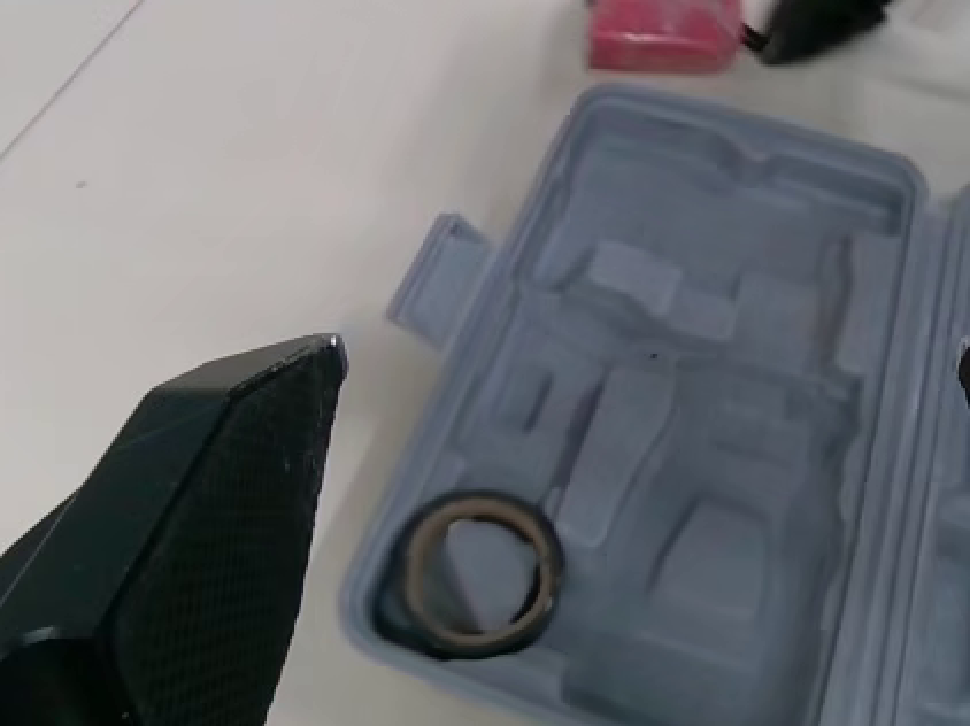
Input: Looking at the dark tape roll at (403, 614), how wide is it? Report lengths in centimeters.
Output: roughly 4.3 cm
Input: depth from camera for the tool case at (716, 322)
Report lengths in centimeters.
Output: roughly 26.8 cm
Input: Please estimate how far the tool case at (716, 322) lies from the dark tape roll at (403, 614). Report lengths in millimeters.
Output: roughly 119 mm
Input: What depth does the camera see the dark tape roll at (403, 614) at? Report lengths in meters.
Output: roughly 0.223 m
